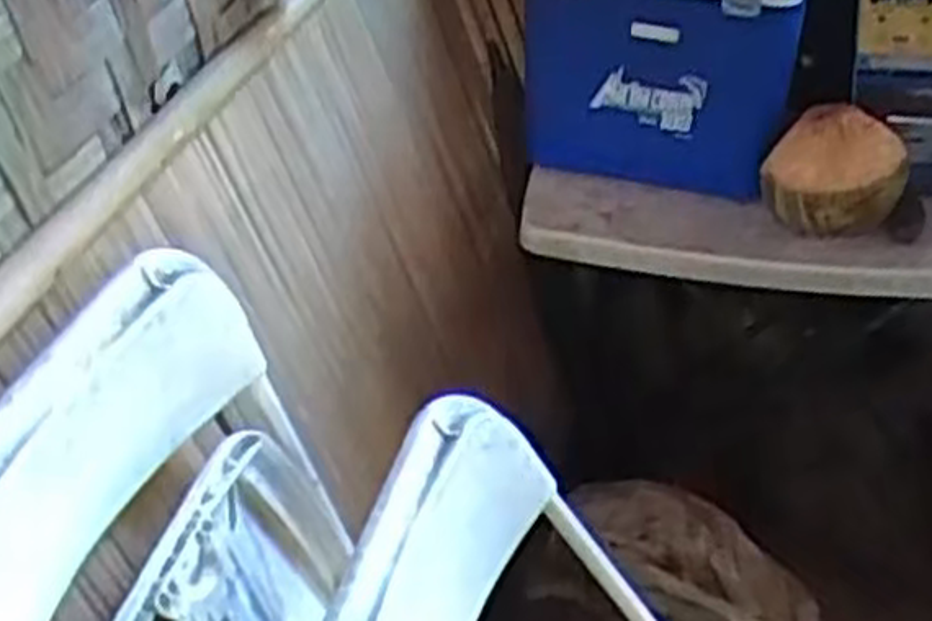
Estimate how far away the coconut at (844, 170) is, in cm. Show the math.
Edges: (759, 170), (909, 169)
Real size: about 19.3 cm
Size in the image = sqrt((909 - 759)^2 + (170 - 169)^2) = 150 px
Focal length: about 1210 px
Distance = focal length * real size / size in the image = 1210 * 19.3 / 150 = 155.7 cm
